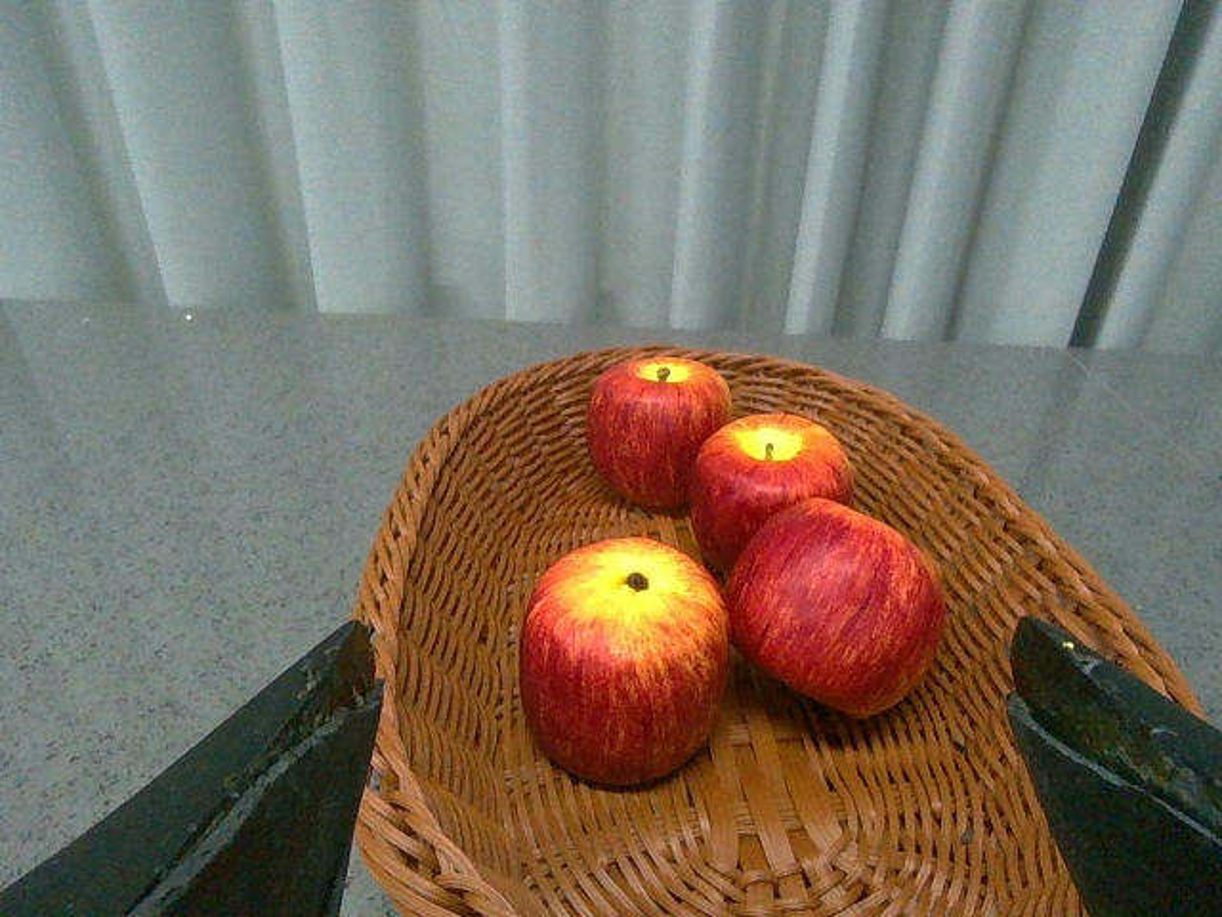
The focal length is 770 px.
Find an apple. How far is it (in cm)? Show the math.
Position in the image: (625, 629)
Edge pixels: (624, 539), (624, 784)
Size in pixels = 784 − 539 = 245 px
Actual size ≈ 7.5 cm
Depth = focal length × actual size ÷ size in pixels = 770 × 7.5 ÷ 245 = 23.6 cm
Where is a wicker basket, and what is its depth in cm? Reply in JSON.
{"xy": [808, 810], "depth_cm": 23.6}
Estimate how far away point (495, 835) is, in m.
0.215
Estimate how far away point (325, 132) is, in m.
0.582
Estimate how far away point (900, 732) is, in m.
0.263
